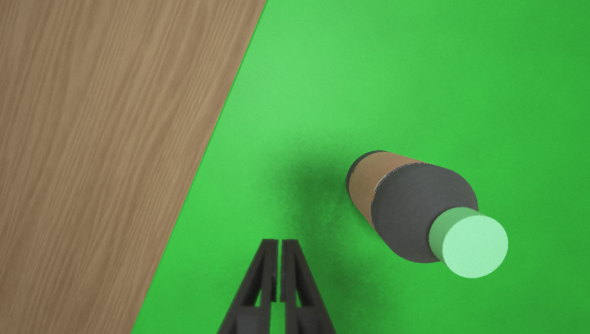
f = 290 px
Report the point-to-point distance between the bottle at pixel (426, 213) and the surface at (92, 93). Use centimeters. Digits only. 112.8
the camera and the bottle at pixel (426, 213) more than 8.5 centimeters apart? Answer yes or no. yes
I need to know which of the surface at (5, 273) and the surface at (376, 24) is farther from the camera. surface at (5, 273)
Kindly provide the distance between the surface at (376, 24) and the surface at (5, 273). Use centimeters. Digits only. 146.2
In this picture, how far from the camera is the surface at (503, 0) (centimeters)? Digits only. 25.4
